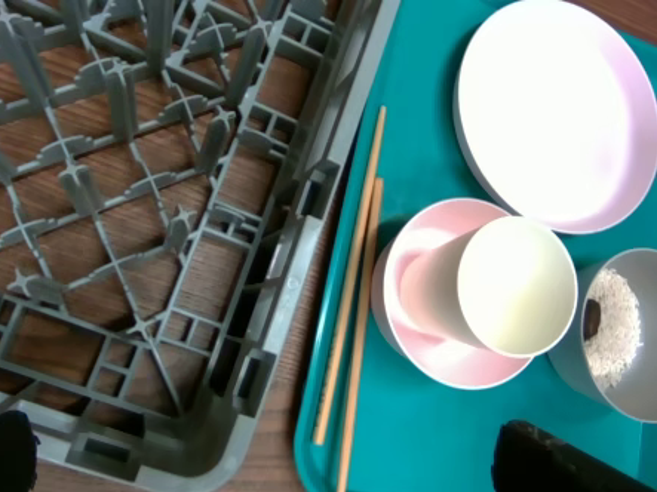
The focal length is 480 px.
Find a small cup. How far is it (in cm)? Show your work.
Position in the image: (488, 289)
Edges: (473, 346), (508, 216)
Apparent size = sqrt((508 - 473)**2 + (346 - 216)**2) = 135 px
Real size ~ 7.3 cm
Depth = focal length * real size / apparent size = 480 * 7.3 / 135 = 26.0 cm
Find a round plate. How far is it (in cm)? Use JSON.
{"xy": [556, 119], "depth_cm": 38.1}
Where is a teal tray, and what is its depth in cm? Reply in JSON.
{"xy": [429, 424], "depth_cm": 33.5}
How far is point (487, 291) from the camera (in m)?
0.260
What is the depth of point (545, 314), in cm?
26.6
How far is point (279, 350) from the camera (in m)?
0.215
